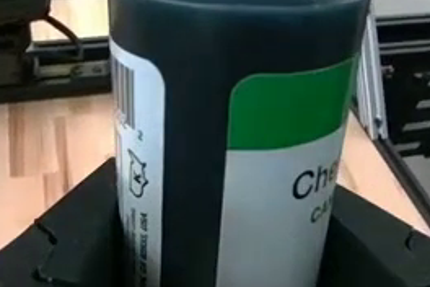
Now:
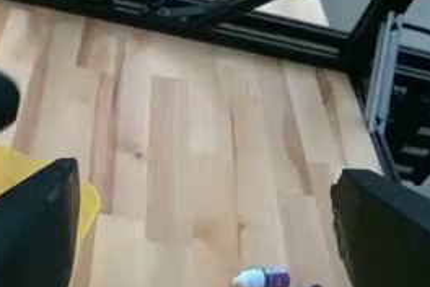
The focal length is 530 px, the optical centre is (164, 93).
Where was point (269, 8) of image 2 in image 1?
hidden
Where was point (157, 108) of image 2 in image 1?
hidden
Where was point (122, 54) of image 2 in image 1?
[64, 139]
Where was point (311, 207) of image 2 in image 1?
hidden
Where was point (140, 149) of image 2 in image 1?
hidden
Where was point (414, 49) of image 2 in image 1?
[390, 18]
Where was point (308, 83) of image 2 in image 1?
hidden
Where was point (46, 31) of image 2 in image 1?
out of view
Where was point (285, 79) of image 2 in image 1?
hidden
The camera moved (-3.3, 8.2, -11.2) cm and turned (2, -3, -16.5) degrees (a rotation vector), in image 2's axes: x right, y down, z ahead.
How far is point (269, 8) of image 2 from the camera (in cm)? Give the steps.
In image 1: hidden, so can't triangulate
Depth ~ 77.7 cm
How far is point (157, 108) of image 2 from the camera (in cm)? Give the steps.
In image 1: hidden, so can't triangulate
Depth ~ 57.7 cm
